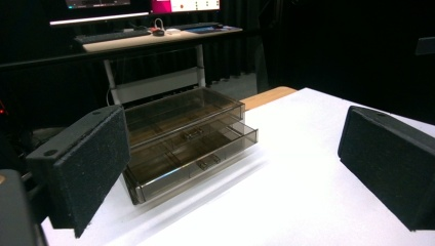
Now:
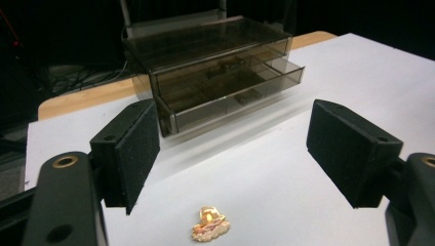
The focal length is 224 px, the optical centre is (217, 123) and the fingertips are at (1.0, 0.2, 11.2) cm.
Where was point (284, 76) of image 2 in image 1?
[244, 137]
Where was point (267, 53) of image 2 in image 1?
[228, 118]
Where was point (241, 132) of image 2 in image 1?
[206, 193]
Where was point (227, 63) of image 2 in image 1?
[187, 133]
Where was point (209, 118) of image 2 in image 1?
[175, 183]
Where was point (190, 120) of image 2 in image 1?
[156, 188]
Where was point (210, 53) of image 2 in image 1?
[173, 126]
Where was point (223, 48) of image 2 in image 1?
[187, 119]
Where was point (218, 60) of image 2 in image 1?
[179, 132]
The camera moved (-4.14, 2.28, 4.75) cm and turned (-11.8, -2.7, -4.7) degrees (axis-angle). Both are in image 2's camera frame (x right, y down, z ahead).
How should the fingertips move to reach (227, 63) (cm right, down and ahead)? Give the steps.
Match in image 1: (187, 133)
Lens distortion: small
Corrected for the turn = (187, 133) rotated by (11.8, 2.7, 4.7) degrees = (199, 85)
Parallax in x = 199 - 227 = -28 px
Pixels from centre = 199 - 217 = -18 px
Depth = (focal length · move right - pixels from centre · move ahead) / parallax = (224 · (-4.14) - (-18) · 4.75) / (-28) = (-927.36 - (-85.5)) / (-28) = -841.86 / (-28) = 30.1 cm
Right of the camera = (x - centre x) · depth / focal length = (227 - 217) · 30.1 / 224 = 1.3 cm
Down from the camera = (y - centre y) · depth / focal length = (63 - 123) · 30.1 / 224 = -8.1 cm
Offset = (right, down, depth) - fingertips = (1.3, -8.1, 30.1) - (1.0, 0.2, 11.2) = (0.3, -8.3, 18.9) cm
Between the fingers? no
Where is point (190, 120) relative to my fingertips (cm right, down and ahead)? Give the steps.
Match in image 1: (156, 188)
Lens distortion: small
Corrected for the turn = (156, 188) rotated by (11.8, 2.7, 4.7) degrees = (166, 135)
Parallax in x = 166 - 190 = -24 px
Pixels from centre = 166 - 217 = -51 px
Depth = (focal length · move right - pixels from centre · move ahead) / parallax = (224 · (-4.14) - (-51) · 4.75) / (-24) = (-927.36 - (-242.25)) / (-24) = -685.11 / (-24) = 28.5 cm
Right of the camera = (x - centre x) · depth / focal length = (190 - 217) · 28.5 / 224 = -3.4 cm
Down from the camera = (y - centre y) · depth / focal length = (120 - 123) · 28.5 / 224 = -0.4 cm
Offset = (right, down, depth) - fingertips = (-3.4, -0.4, 28.5) - (1.0, 0.2, 11.2) = (-4.4, -0.6, 17.3) cm
Between the fingers? no
